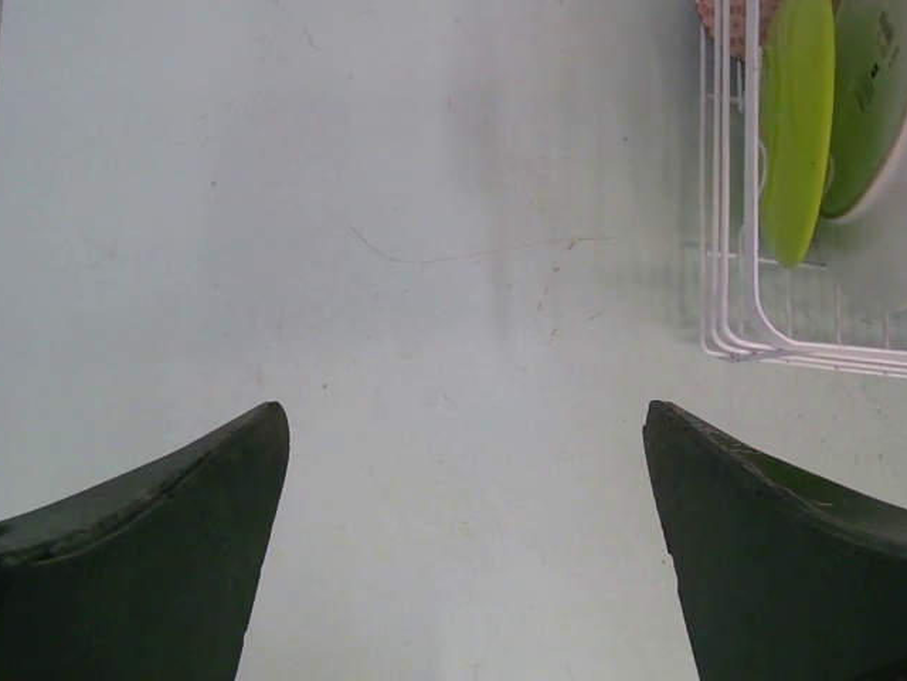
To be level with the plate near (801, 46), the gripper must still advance 20.1 centimeters.
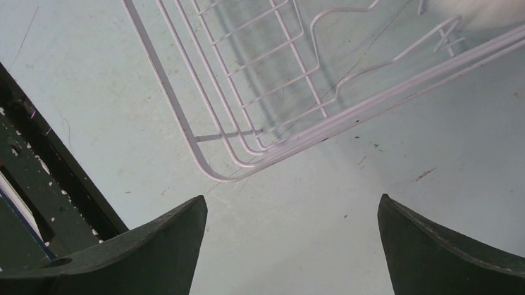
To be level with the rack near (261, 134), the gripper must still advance 12.3 centimeters.
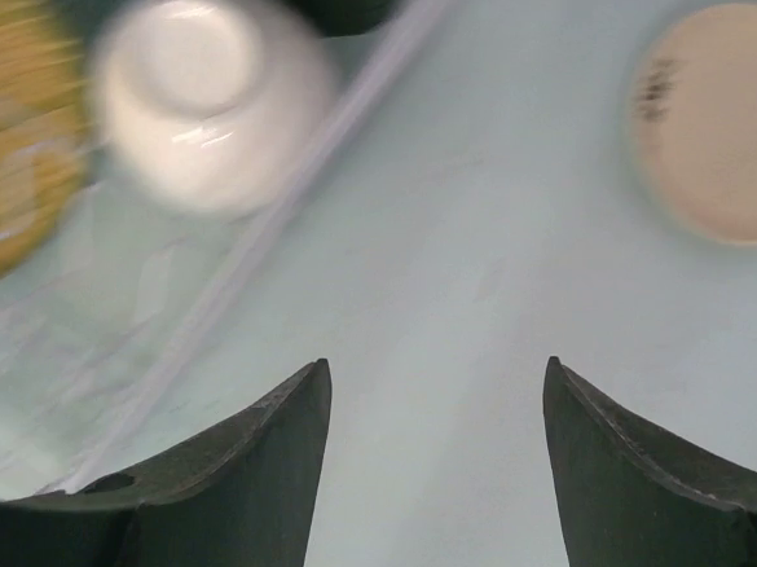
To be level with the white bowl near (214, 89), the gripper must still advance 14.3 centimeters.
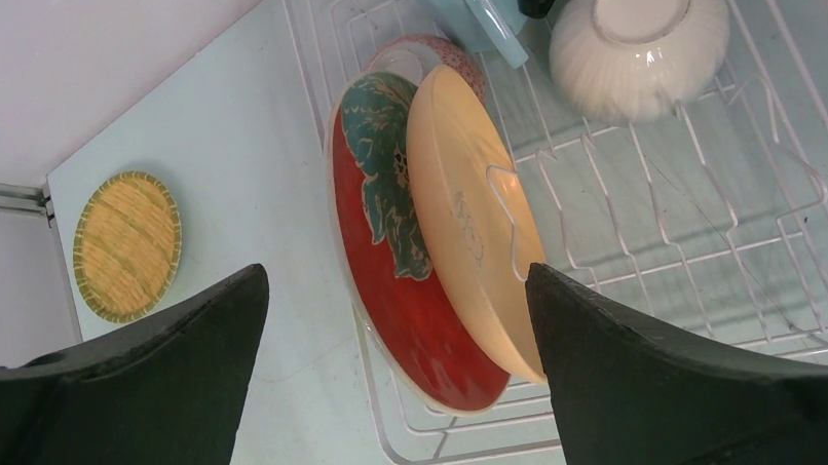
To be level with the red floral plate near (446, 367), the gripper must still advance 0.9 centimeters.
